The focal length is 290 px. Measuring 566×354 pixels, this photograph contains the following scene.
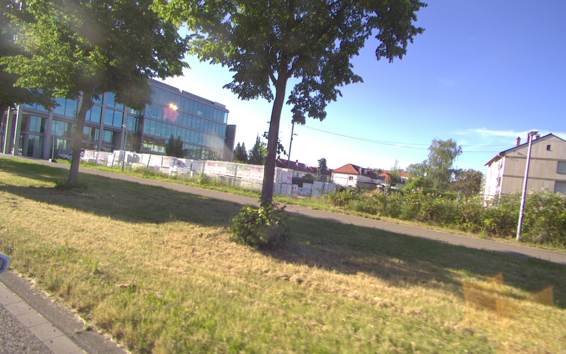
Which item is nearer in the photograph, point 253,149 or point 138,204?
point 138,204

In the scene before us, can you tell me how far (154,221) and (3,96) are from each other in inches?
536

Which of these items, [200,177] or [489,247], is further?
[200,177]

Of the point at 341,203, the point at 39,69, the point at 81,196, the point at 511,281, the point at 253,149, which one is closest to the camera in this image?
the point at 511,281

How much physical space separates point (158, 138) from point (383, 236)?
64.0 m

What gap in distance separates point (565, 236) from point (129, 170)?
104 ft

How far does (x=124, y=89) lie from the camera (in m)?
12.6

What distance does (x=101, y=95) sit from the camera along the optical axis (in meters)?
13.8

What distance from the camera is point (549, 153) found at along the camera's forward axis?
4207 cm

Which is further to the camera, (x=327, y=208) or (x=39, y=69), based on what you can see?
(x=327, y=208)

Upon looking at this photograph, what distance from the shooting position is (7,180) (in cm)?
1274

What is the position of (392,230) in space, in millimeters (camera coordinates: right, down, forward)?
(4444, 1783, 11912)

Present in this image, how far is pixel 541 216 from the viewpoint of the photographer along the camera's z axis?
40.4ft

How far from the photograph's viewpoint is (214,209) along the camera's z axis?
11.7m

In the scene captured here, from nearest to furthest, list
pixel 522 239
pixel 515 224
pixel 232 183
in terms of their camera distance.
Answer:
pixel 522 239, pixel 515 224, pixel 232 183

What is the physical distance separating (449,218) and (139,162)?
29.2 m

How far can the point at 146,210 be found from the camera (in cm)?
1027

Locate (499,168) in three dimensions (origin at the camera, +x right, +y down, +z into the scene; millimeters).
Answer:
(36805, -2777, 49735)

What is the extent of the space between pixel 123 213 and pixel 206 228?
2.84 meters

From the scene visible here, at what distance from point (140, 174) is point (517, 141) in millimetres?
58194

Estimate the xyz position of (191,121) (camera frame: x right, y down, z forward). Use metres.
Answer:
(-22.51, -14.77, 70.75)

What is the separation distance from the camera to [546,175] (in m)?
42.1

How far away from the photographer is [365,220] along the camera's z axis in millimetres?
14094
